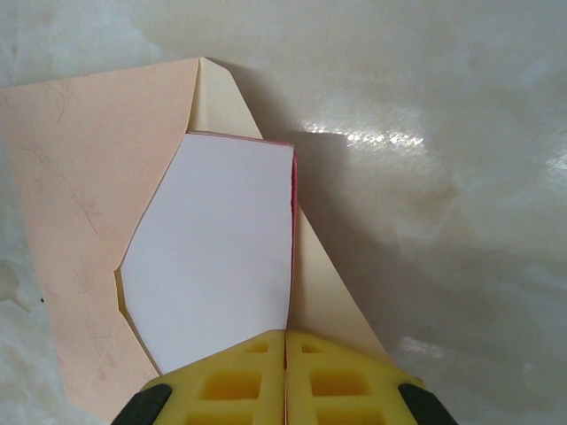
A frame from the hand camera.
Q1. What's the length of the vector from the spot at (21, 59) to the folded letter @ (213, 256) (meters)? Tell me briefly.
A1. distance from the spot at (21, 59) to the folded letter @ (213, 256) is roughly 0.11 meters

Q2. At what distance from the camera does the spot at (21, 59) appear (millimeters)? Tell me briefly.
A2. The spot at (21, 59) has a depth from the camera of 133 millimeters.

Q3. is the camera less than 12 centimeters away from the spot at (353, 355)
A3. yes

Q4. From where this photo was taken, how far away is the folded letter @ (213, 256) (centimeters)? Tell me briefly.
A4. The folded letter @ (213, 256) appears at a camera distance of 10 centimeters.

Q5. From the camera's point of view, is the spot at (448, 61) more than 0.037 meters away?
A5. yes

